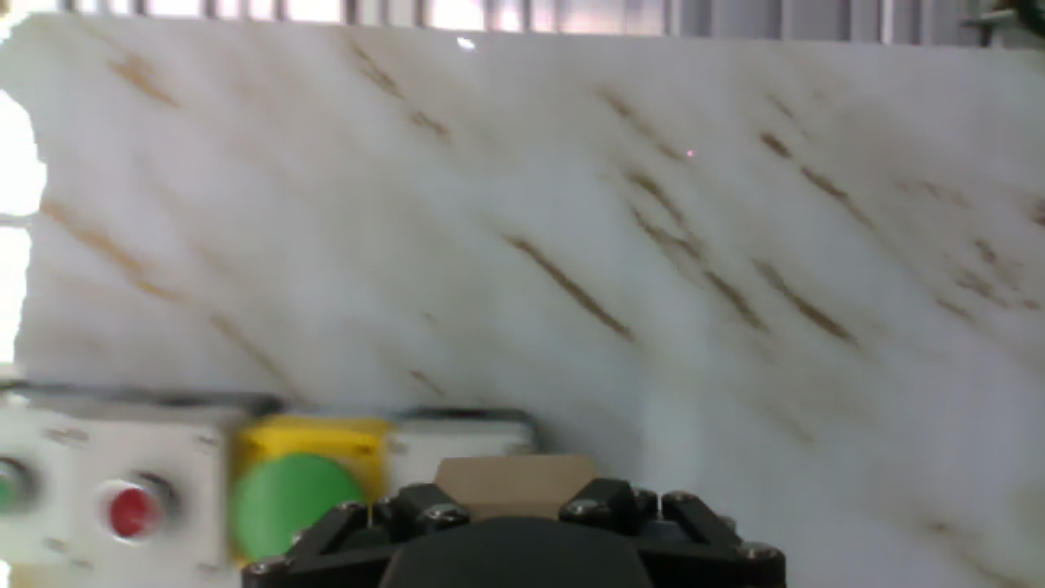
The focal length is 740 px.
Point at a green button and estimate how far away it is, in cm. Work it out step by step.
Location: (299, 484)
Opposite edges: (233, 532), (338, 465)
Size in the image = √((338 − 233)² + (532 − 465)²) = 125 px
Real size ≈ 5.8 cm
Distance from the camera = focal length × real size ÷ size in the image = 740 × 5.8 ÷ 125 = 34.3 cm
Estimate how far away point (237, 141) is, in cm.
41.8
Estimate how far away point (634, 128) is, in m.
0.418
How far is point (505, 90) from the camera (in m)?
0.417
